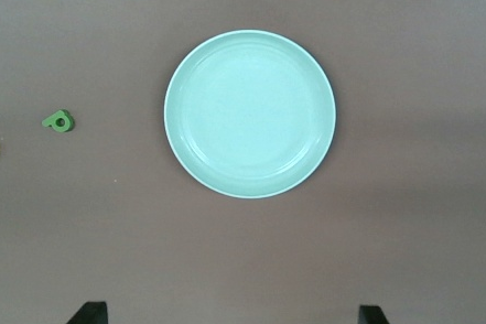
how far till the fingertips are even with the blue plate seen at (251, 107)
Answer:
Still 358 millimeters.
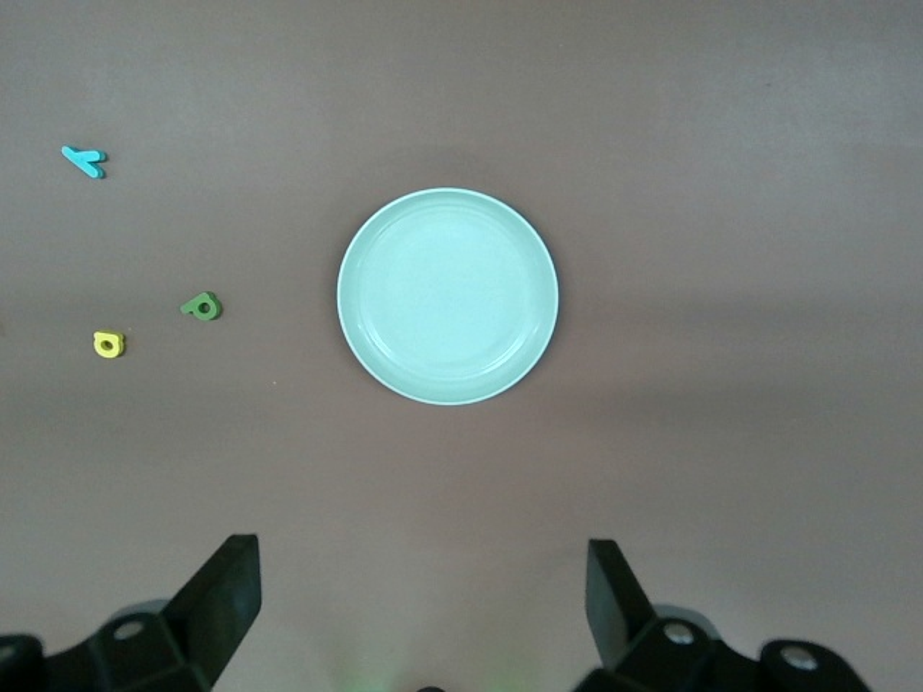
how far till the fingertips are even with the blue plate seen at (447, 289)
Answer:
Still 365 millimeters.
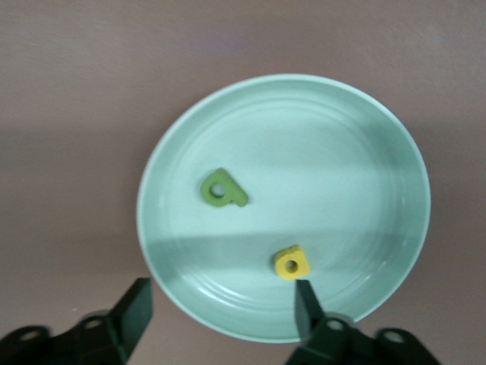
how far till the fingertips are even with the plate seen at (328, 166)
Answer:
Still 51 millimeters.
